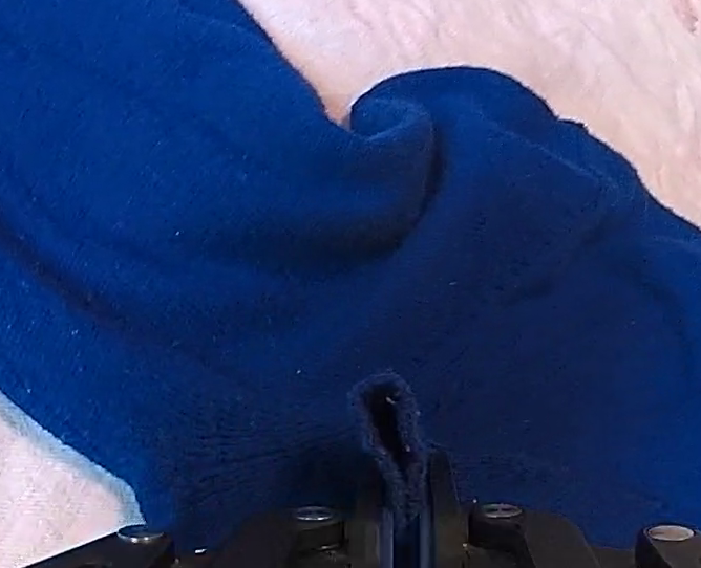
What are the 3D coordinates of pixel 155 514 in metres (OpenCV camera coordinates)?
(-0.036, 0.042, 0.136)

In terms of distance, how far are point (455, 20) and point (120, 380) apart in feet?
0.559

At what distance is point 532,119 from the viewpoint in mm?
224

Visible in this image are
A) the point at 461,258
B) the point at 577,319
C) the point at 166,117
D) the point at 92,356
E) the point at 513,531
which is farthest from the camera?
the point at 577,319

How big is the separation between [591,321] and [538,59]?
0.106m

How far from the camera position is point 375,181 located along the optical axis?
17.5 centimetres

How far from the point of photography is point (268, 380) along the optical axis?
0.155 meters

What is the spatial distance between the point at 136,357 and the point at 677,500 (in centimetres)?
16.8

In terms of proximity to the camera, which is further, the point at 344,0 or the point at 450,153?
the point at 344,0

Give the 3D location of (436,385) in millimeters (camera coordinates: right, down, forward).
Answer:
(19, 23, 179)

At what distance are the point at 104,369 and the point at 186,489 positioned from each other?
0.087 feet

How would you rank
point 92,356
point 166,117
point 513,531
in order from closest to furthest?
point 513,531 → point 92,356 → point 166,117

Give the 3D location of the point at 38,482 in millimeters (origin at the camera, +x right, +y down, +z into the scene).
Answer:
(-57, 36, 131)

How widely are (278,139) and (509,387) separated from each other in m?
0.083

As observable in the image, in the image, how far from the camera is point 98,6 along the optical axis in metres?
0.162

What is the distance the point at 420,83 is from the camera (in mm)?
210

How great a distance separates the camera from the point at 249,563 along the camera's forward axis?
8.8 cm

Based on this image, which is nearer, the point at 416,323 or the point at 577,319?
the point at 416,323

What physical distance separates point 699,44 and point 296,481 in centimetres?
33.6

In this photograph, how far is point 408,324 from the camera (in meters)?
0.177

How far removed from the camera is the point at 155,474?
0.138 m

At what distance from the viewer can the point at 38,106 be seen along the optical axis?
5.86 inches
